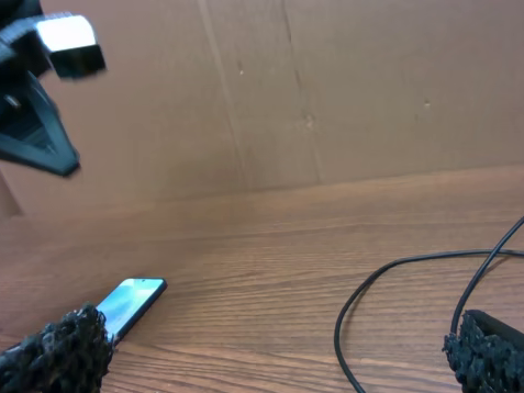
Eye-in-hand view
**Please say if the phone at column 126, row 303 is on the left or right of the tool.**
left

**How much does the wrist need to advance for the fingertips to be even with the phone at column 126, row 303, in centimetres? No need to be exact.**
27

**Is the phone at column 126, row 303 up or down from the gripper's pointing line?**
down

